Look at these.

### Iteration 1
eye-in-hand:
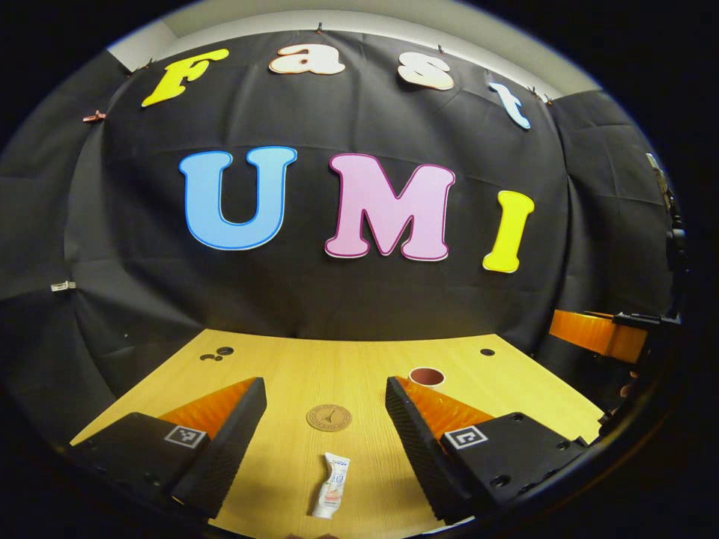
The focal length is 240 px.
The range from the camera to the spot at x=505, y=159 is 0.620 m.
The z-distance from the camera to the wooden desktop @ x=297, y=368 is 0.556 m.
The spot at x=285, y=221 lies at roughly 0.607 m from the camera.

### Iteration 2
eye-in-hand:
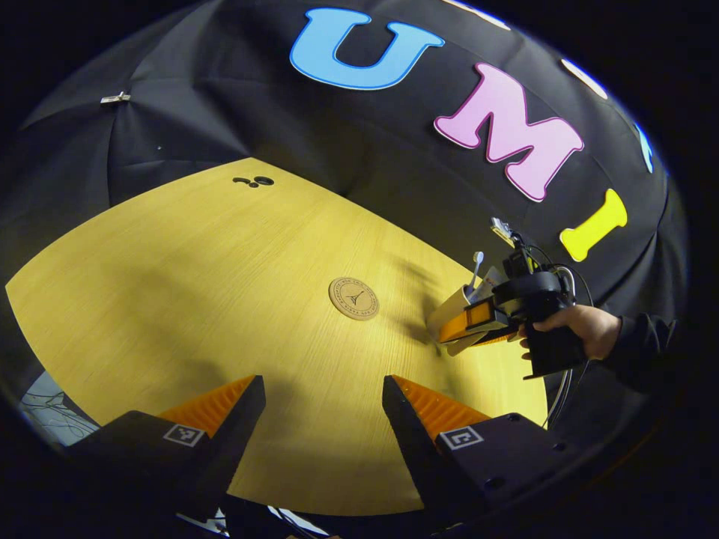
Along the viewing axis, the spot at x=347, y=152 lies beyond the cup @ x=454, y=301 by 0.164 m.

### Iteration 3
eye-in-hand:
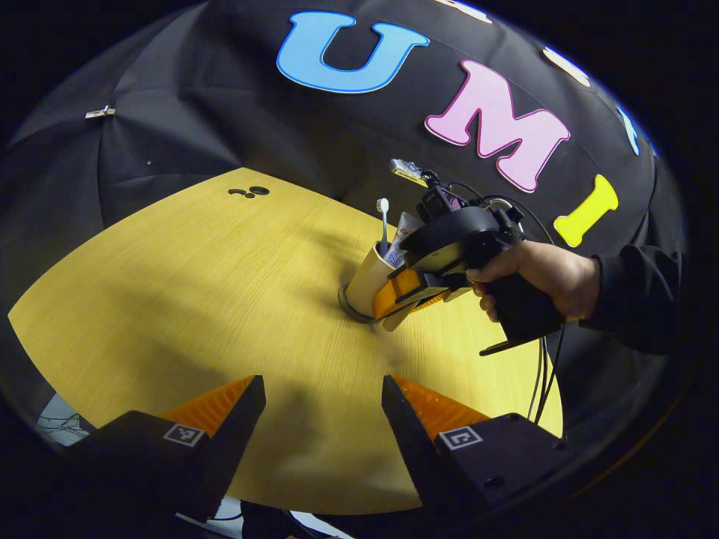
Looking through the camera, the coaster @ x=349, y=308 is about 0.364 m away.
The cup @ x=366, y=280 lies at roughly 0.336 m from the camera.
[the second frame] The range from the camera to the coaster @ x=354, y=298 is 0.393 m.
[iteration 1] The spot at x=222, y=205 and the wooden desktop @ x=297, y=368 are 0.538 m apart.
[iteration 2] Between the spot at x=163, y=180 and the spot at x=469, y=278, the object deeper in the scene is the spot at x=469, y=278.
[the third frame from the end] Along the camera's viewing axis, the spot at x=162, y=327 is 0.587 m out.
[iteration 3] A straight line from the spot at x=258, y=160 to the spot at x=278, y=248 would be 0.393 m long.
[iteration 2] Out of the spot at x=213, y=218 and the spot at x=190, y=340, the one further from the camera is the spot at x=213, y=218.
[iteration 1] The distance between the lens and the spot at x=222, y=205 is 0.553 m.
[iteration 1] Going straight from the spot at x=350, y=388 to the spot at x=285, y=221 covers 0.509 m.
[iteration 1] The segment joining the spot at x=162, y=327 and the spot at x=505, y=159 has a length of 1.335 m.
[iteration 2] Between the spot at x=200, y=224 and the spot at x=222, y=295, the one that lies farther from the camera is the spot at x=200, y=224.
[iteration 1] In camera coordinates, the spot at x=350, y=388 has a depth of 0.498 m.
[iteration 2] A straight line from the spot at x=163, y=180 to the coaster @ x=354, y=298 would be 0.633 m long.
